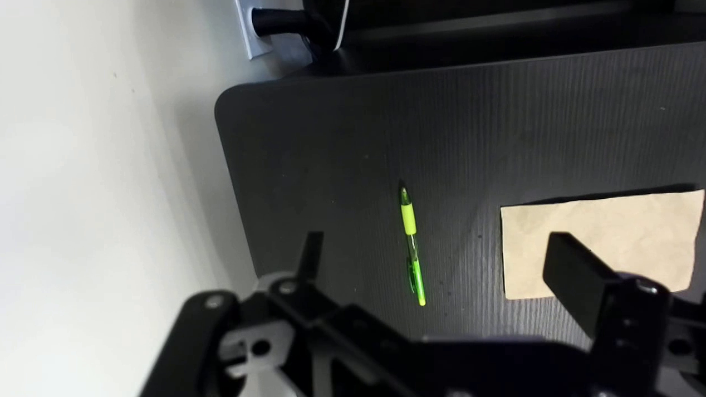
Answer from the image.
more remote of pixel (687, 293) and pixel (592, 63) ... pixel (687, 293)
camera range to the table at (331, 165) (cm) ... 39
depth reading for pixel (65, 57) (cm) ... 35
